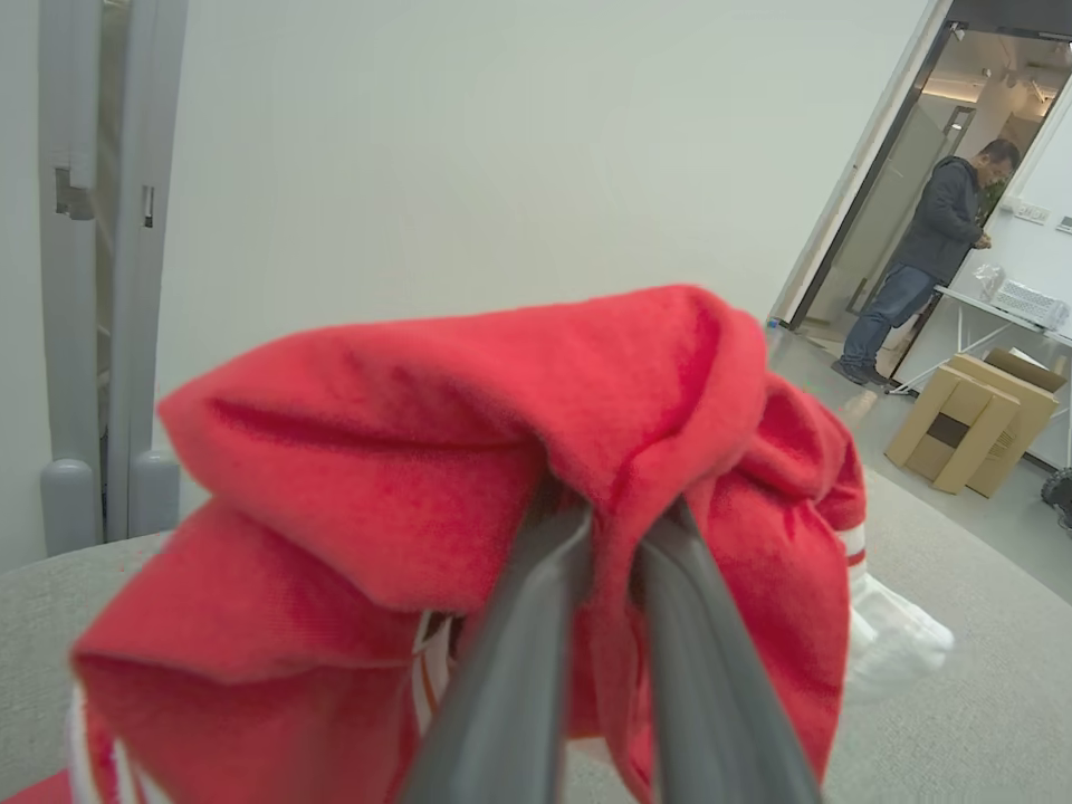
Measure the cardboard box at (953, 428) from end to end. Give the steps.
Physical span: about 46.7 cm
Endpoints: (924, 475), (982, 383)
Span in pixels = sqrt((982 - 924)^2 + (475 - 383)^2) = 109 px
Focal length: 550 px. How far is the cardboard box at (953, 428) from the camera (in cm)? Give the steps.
Distance from the camera = focal length * physical span / span in pixels = 550 * 46.7 / 109 = 235.6 cm
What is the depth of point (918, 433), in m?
2.447
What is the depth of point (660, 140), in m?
0.730
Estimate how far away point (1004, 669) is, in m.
0.548
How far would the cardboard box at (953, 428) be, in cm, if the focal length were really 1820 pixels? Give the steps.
Distance from the camera = focal length * physical span / span in pixels = 1820 * 46.7 / 109 = 779.8 cm
